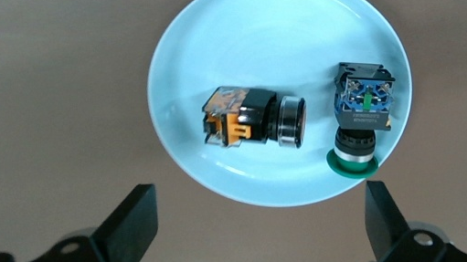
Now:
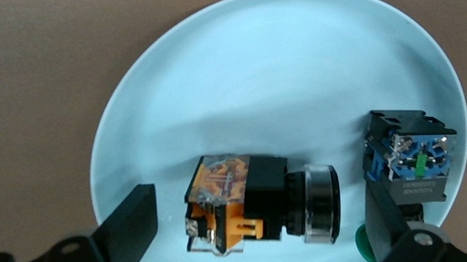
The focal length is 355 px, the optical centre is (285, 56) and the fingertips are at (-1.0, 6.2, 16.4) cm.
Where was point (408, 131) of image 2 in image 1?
[357, 76]
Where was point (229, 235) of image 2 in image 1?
[230, 134]
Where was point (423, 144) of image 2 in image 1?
[368, 86]
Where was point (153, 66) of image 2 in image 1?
[183, 25]
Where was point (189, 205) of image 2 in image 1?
[206, 114]
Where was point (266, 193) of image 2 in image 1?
[253, 109]
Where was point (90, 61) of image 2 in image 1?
[146, 21]
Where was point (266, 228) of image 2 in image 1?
[252, 132]
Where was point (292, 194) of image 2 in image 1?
[271, 113]
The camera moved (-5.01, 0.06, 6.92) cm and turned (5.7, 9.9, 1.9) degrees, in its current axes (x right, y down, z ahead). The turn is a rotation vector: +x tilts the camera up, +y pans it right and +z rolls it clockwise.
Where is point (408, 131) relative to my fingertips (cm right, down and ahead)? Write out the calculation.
Same point in image 1: (357, 76)
Lens distortion: small
With the camera's turn undone = (357, 76) rotated by (-5.7, -9.9, -1.9) degrees = (296, 110)
Shift in x = 296 − 408 = -112 px
Pixels from centre = 296 − 285 = 11 px
Depth = (focal length × move right − pixels from centre × move ahead) ÷ shift = (355 × (-5.01) − 11 × 6.92) ÷ (-112) = (-1778.55 − 76.12) ÷ (-112) = -1854.67 ÷ (-112) = 16.6 cm
Right of the camera = (x − centre x) × depth ÷ focal length = (408 − 285) × 16.6 ÷ 355 = 5.8 cm
Down from the camera = (y − centre y) × depth ÷ focal length = (131 − 56) × 16.6 ÷ 355 = 3.5 cm
From the fingertips = (right, down, depth) − fingertips = (5.8, 3.5, 16.6) − (-1.0, 6.2, 16.4) = (6.8, -2.7, 0.2) cm
Between the fingers? no
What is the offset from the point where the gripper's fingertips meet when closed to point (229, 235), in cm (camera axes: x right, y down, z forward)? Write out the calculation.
Same point in image 1: (230, 134)
Lens distortion: small
With the camera's turn undone = (230, 134) rotated by (-5.7, -9.9, -1.9) degrees = (166, 179)
Shift in x = 166 − 229 = -63 px
Pixels from centre = 166 − 285 = -119 px
Depth = (focal length × move right − pixels from centre × move ahead) ÷ shift = (355 × (-5.01) − (-119) × 6.92) ÷ (-63) = (-1778.55 − (-823.48)) ÷ (-63) = -955.07 ÷ (-63) = 15.2 cm
Right of the camera = (x − centre x) × depth ÷ focal length = (229 − 285) × 15.2 ÷ 355 = -2.4 cm
Down from the camera = (y − centre y) × depth ÷ focal length = (235 − 56) × 15.2 ÷ 355 = 7.7 cm
From the fingertips = (right, down, depth) − fingertips = (-2.4, 7.7, 15.2) − (-1.0, 6.2, 16.4) = (-1.4, 1.5, -1.2) cm
Between the fingers? maybe
